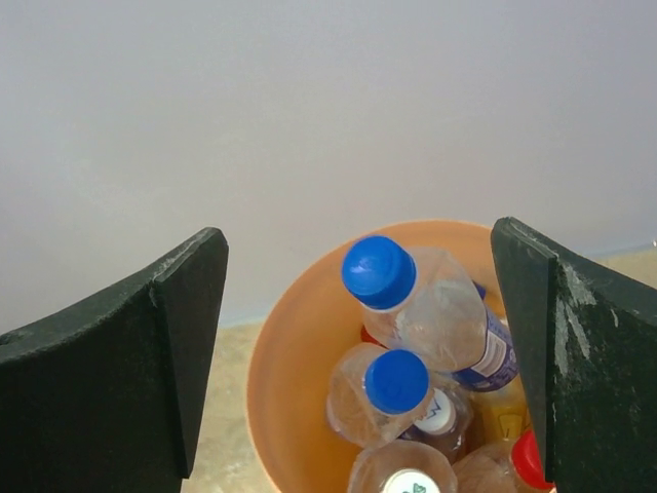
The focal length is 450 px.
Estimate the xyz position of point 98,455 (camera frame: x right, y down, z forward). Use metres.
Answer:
(-0.043, 0.039, 0.085)

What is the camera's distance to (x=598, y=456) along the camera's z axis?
80 millimetres

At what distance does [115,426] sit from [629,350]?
0.312 ft

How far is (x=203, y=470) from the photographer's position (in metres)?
0.639

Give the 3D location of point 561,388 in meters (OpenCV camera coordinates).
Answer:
(0.050, 0.030, 0.092)

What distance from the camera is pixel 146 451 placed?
0.101m

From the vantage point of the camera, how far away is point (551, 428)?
3.81 inches

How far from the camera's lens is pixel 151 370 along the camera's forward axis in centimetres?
10.3

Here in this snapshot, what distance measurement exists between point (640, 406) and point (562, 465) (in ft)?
0.121

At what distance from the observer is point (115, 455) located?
0.295 ft

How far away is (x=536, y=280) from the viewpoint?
0.101 meters

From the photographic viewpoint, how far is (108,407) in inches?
3.49

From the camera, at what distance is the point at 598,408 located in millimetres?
78

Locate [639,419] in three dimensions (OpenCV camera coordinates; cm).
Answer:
(4.9, 2.7, 6.7)
